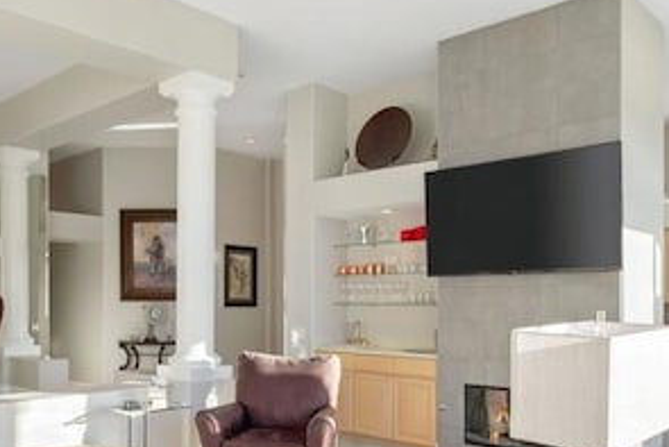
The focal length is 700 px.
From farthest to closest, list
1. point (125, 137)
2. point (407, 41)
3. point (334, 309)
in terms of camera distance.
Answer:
point (125, 137)
point (334, 309)
point (407, 41)

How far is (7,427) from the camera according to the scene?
3871 millimetres

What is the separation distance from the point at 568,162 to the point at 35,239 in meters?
5.85

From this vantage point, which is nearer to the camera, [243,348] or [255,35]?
[255,35]

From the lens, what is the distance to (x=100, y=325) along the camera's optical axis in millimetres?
9130

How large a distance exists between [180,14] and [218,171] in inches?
184

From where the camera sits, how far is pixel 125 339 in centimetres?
915

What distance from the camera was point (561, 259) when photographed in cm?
505

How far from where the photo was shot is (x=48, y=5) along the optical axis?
413 centimetres

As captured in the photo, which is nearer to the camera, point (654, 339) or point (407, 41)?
point (654, 339)

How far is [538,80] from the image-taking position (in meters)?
5.33

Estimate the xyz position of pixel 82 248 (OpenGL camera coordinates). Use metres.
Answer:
(-3.53, -0.36, -9.59)

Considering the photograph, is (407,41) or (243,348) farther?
(243,348)

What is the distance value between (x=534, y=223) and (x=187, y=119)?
261 cm

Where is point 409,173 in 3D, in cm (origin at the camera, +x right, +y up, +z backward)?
(62, 40, -626)

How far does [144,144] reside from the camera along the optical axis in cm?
936

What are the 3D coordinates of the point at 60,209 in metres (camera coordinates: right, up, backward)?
(-3.91, 0.18, -9.78)

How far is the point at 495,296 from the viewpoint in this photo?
5486 mm

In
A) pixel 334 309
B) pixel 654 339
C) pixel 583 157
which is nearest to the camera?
pixel 654 339

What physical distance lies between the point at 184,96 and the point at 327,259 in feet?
7.95

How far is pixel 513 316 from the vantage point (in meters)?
5.37

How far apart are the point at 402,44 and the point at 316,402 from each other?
3.02m

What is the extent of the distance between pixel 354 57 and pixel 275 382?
2952 mm
